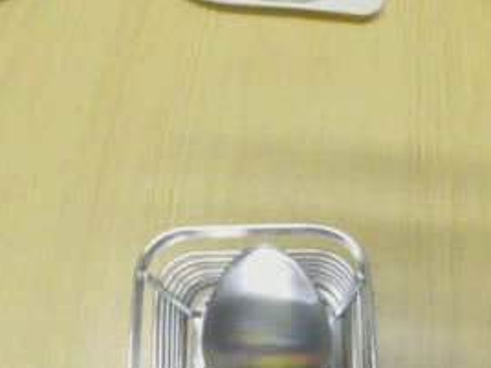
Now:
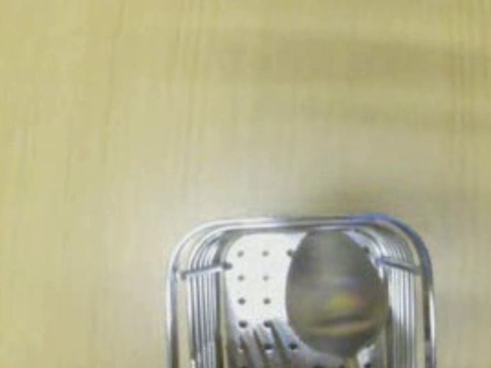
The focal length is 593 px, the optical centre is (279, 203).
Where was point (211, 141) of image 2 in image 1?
[190, 207]
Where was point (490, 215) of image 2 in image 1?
[443, 278]
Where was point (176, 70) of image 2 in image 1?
[164, 145]
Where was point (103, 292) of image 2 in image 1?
[79, 337]
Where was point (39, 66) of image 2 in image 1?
[43, 134]
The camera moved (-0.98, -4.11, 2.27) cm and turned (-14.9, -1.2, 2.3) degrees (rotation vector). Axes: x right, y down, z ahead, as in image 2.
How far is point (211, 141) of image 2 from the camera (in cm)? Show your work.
Match in image 1: (190, 207)
Lens distortion: too large to triangulate
Estimated depth ≈ 27.3 cm
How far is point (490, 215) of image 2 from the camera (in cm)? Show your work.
Match in image 1: (443, 278)
Lens distortion: too large to triangulate
Estimated depth ≈ 26.1 cm
